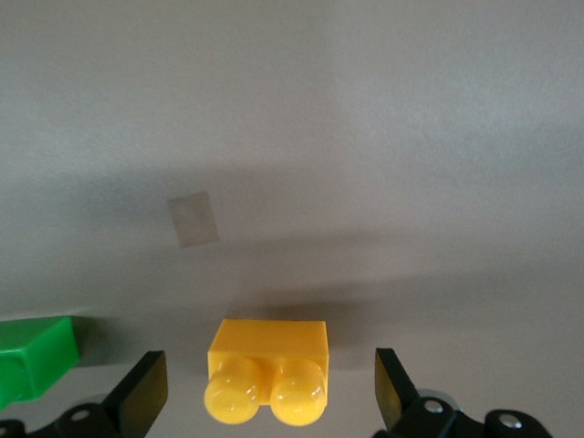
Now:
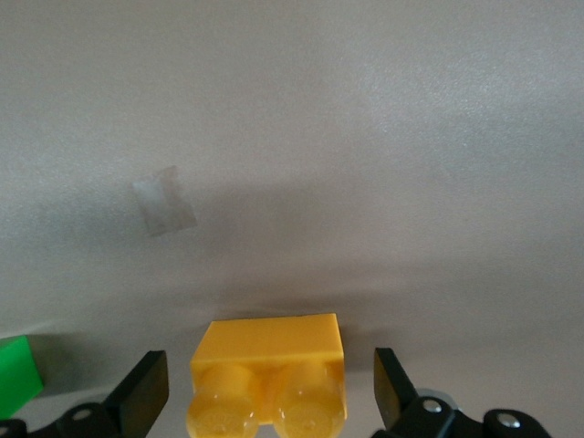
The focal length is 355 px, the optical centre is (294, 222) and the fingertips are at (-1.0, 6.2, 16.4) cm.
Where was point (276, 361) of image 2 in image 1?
[275, 357]
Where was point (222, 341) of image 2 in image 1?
[232, 337]
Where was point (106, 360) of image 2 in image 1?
[133, 342]
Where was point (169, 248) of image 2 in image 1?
[194, 257]
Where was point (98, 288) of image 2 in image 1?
[132, 284]
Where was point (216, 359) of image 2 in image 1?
[228, 351]
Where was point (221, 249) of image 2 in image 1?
[237, 261]
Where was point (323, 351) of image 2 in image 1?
[313, 353]
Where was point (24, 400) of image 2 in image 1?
[64, 369]
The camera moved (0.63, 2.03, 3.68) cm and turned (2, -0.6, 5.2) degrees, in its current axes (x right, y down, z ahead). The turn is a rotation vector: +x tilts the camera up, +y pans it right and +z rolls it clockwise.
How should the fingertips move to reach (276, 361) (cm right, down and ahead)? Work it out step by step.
Same point in image 1: (275, 357)
Lens distortion: small
Corrected for the turn = (275, 357) rotated by (-2, 0.6, -5.2) degrees = (292, 372)
Parallax in x = 292 - 276 = 16 px
Pixels from centre = 292 - 294 = -2 px
Depth = (focal length * move right - pixels from centre * move ahead) / parallax = (355 * 0.63 - (-2) * 3.68) / 16 = (223.65 - (-7.36)) / 16 = 231.01 / 16 = 14.4 cm
Right of the camera = (x - centre x) * depth / focal length = (276 - 294) * 14.4 / 355 = -0.7 cm
Down from the camera = (y - centre y) * depth / focal length = (361 - 222) * 14.4 / 355 = 5.6 cm
From the fingertips = (right, down, depth) - fingertips = (-0.7, 5.6, 14.4) - (-1.0, 6.2, 16.4) = (0.3, -0.6, -2.0) cm
Would the fingertips close on that exact spot? yes
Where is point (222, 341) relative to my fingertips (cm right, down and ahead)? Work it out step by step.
Same point in image 1: (232, 337)
Lens distortion: small
Corrected for the turn = (232, 337) rotated by (-2, 0.6, -5.2) degrees = (246, 356)
Parallax in x = 246 - 222 = 24 px
Pixels from centre = 246 - 294 = -48 px
Depth = (focal length * move right - pixels from centre * move ahead) / parallax = (355 * 0.63 - (-48) * 3.68) / 24 = (223.65 - (-176.64)) / 24 = 400.29 / 24 = 16.7 cm
Right of the camera = (x - centre x) * depth / focal length = (222 - 294) * 16.7 / 355 = -3.4 cm
Down from the camera = (y - centre y) * depth / focal length = (341 - 222) * 16.7 / 355 = 5.6 cm
From the fingertips = (right, down, depth) - fingertips = (-3.4, 5.6, 16.7) - (-1.0, 6.2, 16.4) = (-2.4, -0.6, 0.3) cm
Would the fingertips close on that exact spot? maybe
